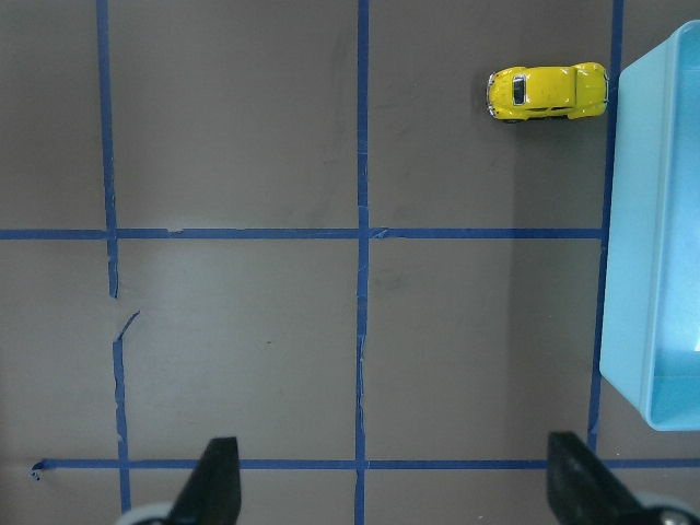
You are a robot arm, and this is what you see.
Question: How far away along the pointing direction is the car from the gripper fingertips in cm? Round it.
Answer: 31cm

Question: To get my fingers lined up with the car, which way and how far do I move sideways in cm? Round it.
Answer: right 14cm

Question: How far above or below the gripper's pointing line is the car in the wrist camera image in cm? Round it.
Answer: up 18cm

